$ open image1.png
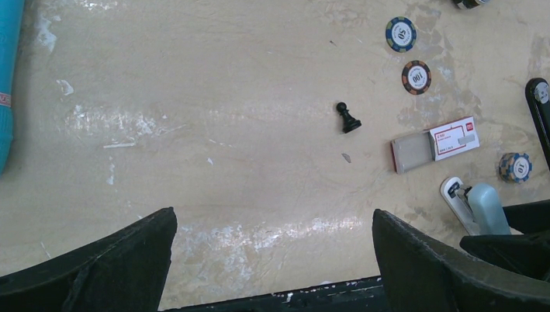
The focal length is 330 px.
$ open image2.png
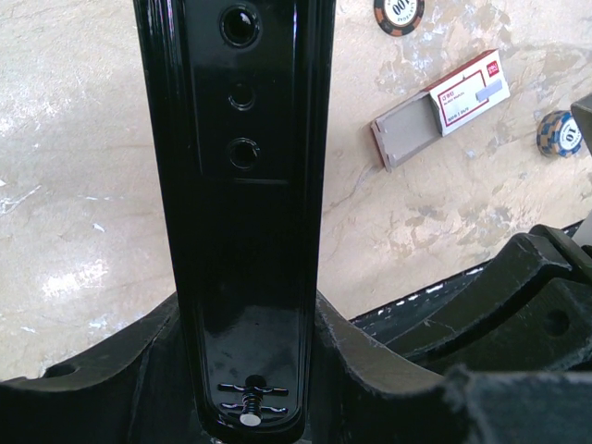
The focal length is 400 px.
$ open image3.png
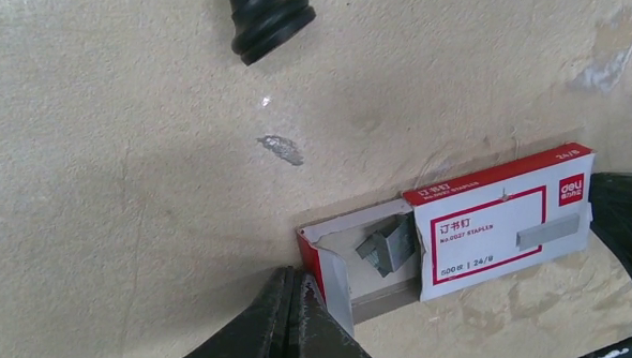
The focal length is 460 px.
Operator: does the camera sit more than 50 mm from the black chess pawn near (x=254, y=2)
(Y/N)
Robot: Y
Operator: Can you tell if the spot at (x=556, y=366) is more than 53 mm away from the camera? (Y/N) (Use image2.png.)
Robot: Y
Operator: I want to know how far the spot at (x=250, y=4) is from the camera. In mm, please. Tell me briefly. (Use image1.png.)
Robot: Around 331 mm.
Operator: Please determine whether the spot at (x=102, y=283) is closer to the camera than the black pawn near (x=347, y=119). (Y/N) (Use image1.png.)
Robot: Y
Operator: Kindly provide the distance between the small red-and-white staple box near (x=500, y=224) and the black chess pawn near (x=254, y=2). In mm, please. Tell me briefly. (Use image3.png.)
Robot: Looks like 106 mm.
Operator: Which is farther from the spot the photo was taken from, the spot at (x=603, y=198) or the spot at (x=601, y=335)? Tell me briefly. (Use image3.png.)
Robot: I think the spot at (x=601, y=335).
